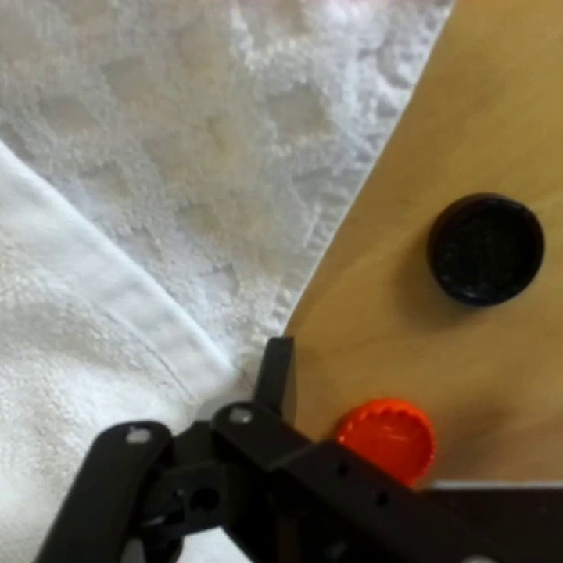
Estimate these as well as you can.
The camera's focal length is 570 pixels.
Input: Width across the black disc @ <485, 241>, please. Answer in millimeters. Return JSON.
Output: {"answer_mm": 32}
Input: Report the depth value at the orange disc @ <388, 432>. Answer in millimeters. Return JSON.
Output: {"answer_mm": 177}
